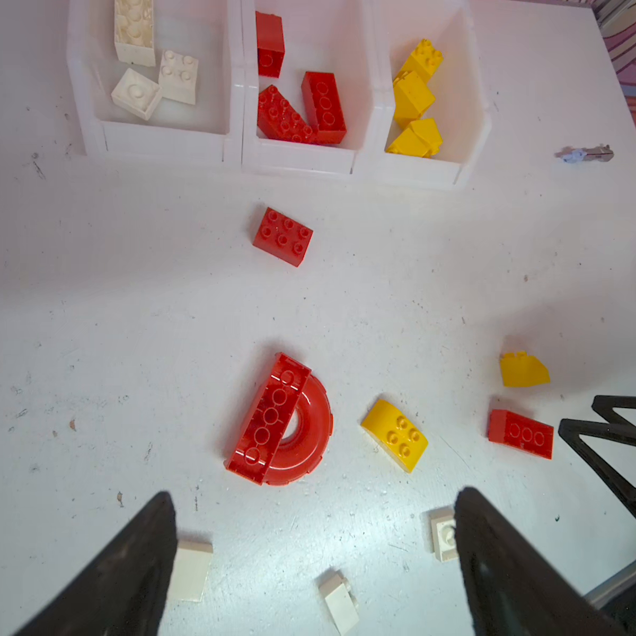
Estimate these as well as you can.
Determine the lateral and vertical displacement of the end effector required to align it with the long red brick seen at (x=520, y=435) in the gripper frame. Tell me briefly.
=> Go 21.4 cm to the right and 18.0 cm down.
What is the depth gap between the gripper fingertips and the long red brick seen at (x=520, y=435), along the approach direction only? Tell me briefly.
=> Around 20.8 cm to go.
